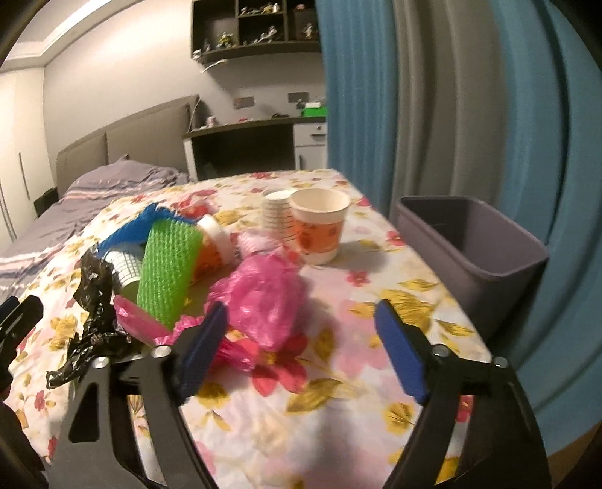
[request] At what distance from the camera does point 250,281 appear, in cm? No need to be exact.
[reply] 17 cm.
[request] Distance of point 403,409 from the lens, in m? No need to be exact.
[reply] 0.13 m.
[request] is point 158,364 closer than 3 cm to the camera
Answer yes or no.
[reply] No.
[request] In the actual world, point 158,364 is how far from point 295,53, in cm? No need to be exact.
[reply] 214 cm.
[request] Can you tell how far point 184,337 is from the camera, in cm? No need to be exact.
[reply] 8 cm.
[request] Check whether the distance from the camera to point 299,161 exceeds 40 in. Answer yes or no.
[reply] Yes.
